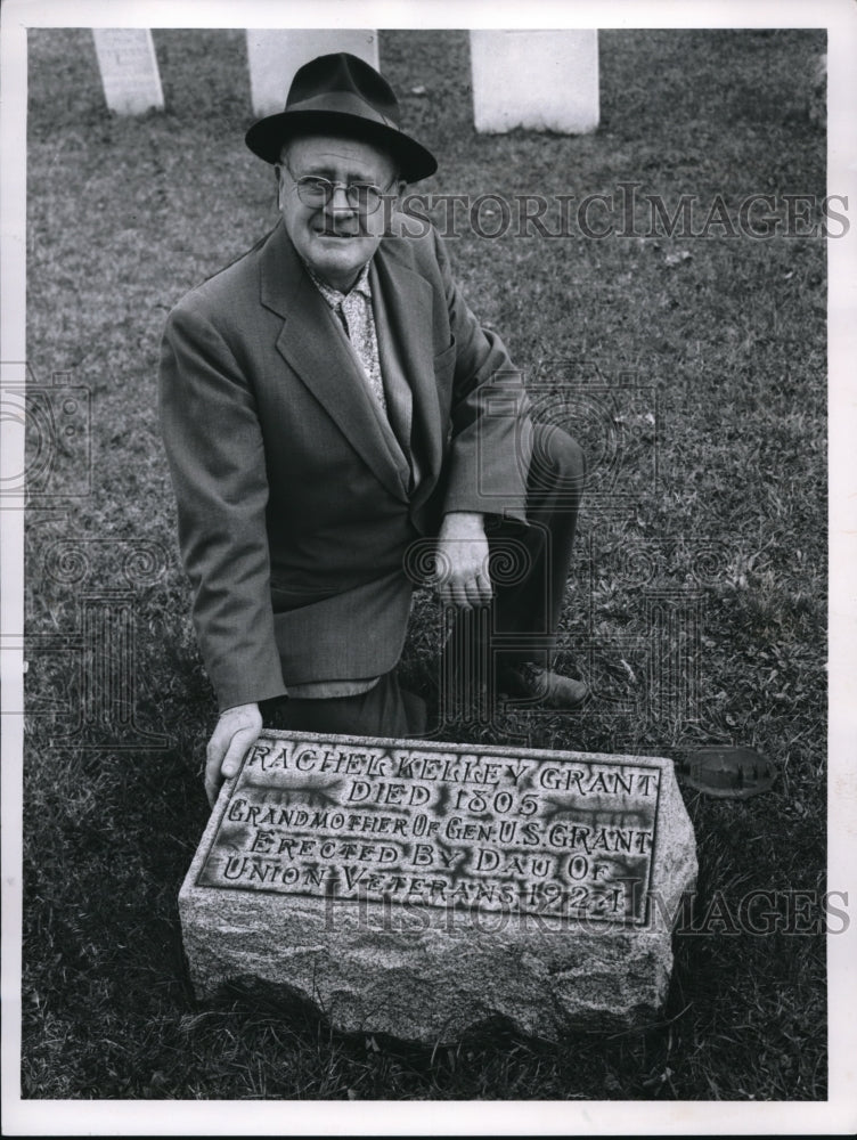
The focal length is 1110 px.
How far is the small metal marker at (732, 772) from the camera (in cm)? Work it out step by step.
Edges: (677, 769), (775, 775)
Actual span across the line of sight: about 27.5 cm
Apparent span = sqrt((775 - 677)^2 + (775 - 769)^2) = 98 px
Depth = focal length * actual span / apparent span = 1110 * 27.5 / 98 = 311.5 cm
